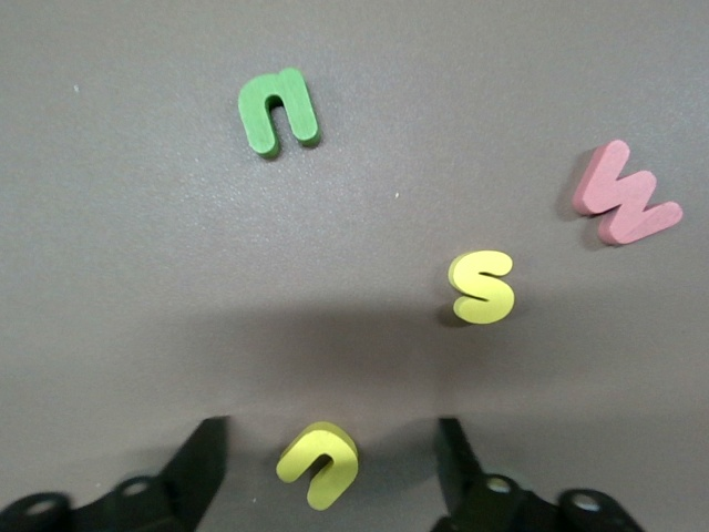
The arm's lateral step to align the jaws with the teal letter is 2 cm to the left.
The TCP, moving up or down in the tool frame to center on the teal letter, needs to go 12 cm up.
